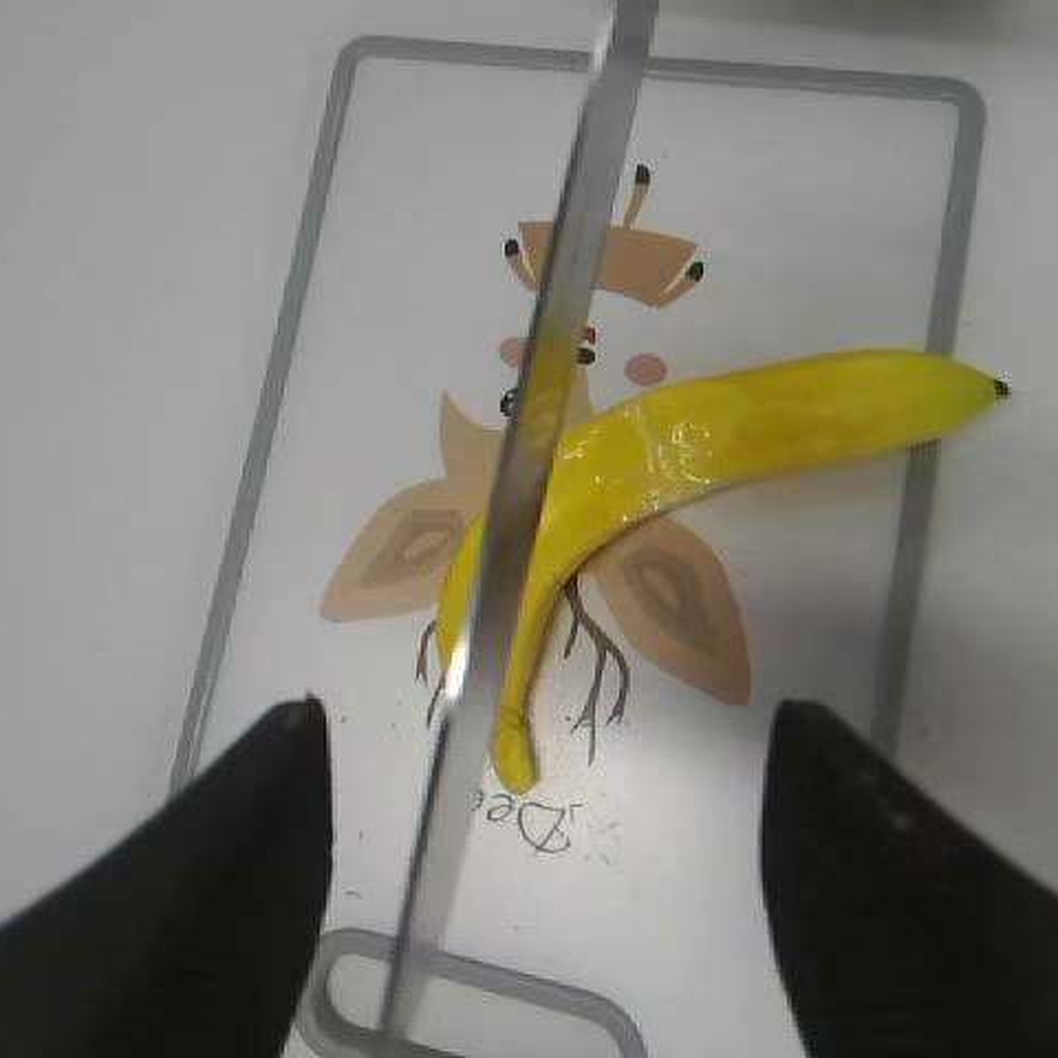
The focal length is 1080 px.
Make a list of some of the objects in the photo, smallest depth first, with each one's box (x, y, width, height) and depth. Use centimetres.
- yellow banana: [439, 350, 571, 444]; 31.3 cm
- white cutting board: [207, 60, 750, 994]; 32.6 cm

